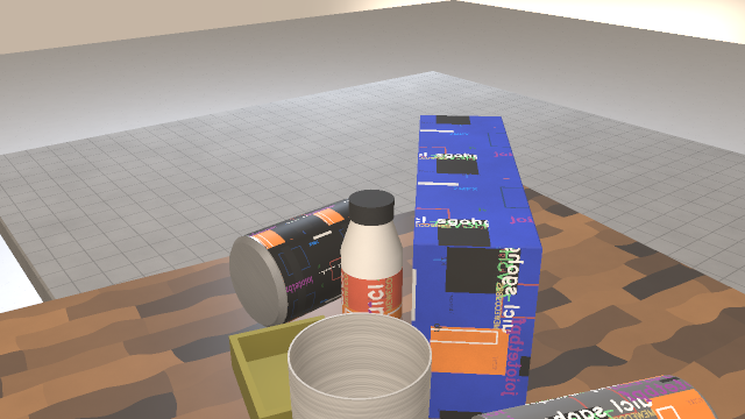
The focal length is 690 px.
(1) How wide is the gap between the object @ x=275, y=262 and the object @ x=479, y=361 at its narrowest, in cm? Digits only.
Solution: 2
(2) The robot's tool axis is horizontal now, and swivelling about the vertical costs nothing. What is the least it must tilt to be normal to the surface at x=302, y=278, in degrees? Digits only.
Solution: 18
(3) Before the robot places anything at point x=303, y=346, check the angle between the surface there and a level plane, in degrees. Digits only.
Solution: 90
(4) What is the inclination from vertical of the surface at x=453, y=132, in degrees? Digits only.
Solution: 90
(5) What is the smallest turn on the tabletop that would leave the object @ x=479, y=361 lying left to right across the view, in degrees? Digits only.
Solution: 86
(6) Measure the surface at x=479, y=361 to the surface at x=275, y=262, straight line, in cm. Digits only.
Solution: 16
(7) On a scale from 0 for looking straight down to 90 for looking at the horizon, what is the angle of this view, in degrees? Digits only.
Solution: 66
